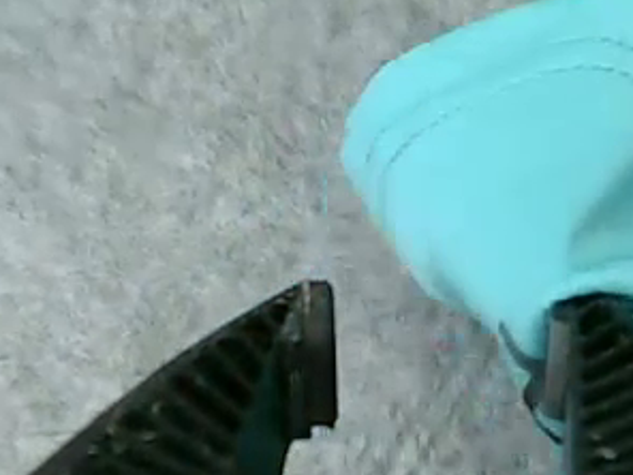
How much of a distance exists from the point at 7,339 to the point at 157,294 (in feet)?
0.14

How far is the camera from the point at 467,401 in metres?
0.24

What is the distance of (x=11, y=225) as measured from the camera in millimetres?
265

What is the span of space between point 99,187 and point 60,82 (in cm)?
3.0

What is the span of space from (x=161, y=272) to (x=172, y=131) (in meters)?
0.04

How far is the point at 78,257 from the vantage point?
0.857 feet

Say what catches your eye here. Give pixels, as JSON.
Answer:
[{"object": "teal shirt", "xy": [610, 142]}]

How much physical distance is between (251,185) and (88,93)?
0.05m

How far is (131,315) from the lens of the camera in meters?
0.26

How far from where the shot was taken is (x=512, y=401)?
236 millimetres

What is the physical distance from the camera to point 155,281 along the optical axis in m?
0.26

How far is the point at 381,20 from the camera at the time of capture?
0.789 ft

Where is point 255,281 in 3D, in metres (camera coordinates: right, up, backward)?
(-0.015, -0.011, -0.250)

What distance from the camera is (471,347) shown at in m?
0.24

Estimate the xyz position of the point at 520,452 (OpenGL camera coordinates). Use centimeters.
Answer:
(4.9, -5.1, -23.7)
